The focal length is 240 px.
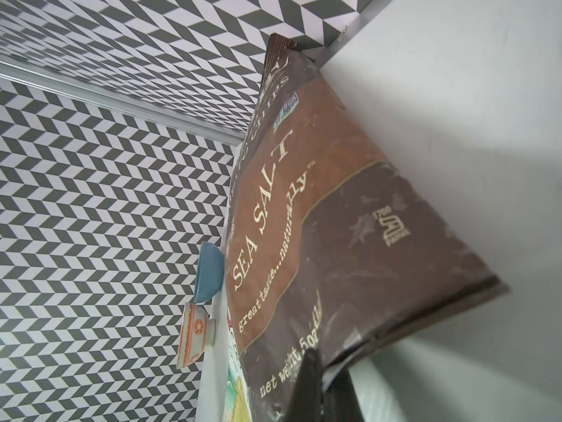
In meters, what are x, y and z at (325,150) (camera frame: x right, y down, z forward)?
(0.022, -0.027, 0.113)

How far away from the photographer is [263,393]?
127 millimetres

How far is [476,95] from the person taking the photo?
0.229ft

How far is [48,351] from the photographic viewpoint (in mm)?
530

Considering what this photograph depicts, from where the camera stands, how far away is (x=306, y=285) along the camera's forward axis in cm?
10.5

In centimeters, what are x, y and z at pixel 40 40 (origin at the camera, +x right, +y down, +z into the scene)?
(-31.6, -20.9, 36.3)

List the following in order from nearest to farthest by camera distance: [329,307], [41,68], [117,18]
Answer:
[329,307] → [117,18] → [41,68]

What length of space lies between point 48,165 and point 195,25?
0.46 m

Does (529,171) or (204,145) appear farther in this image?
(204,145)

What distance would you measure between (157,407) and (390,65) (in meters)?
0.81

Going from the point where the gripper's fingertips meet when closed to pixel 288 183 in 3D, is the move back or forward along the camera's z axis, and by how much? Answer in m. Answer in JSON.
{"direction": "forward", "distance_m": 0.041}

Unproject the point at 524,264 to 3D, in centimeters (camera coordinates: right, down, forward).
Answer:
(6.2, 1.3, 5.3)

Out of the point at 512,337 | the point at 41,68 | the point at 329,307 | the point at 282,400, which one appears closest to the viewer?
the point at 512,337

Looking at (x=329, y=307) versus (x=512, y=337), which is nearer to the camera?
(x=512, y=337)

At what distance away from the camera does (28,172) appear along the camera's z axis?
500 mm

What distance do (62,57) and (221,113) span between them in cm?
22.9

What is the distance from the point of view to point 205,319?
474 mm

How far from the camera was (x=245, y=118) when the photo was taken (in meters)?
0.47

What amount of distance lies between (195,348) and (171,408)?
0.32m

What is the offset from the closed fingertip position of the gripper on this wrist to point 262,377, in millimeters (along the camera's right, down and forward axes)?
(-22, 33, 39)

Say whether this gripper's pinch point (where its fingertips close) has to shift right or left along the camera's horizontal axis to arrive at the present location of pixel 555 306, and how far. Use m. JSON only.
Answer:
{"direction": "right", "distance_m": 0.052}

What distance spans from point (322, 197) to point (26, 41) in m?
0.50

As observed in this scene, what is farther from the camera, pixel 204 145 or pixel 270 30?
pixel 204 145

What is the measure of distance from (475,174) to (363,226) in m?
0.04

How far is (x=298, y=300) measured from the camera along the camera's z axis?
10.9cm

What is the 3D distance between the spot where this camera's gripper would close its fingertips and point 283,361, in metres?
0.03

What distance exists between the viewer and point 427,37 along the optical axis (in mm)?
92
